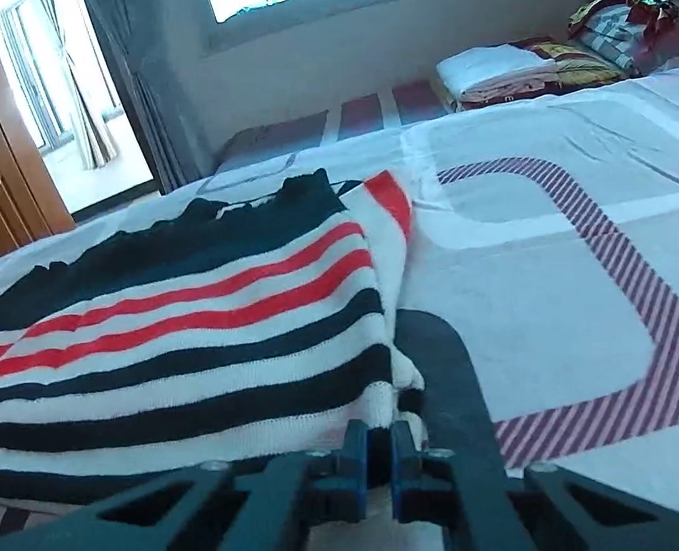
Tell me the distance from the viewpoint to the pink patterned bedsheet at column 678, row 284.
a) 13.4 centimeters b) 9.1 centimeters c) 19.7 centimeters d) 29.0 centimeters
c
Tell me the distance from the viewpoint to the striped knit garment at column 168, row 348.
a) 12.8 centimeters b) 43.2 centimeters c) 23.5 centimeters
c
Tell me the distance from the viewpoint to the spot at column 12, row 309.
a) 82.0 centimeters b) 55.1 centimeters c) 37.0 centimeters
c
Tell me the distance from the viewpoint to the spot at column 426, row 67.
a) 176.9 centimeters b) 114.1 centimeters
a
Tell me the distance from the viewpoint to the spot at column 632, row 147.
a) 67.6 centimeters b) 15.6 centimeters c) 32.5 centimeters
c
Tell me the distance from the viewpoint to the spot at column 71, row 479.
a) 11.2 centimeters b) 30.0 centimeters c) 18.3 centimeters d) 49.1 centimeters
c
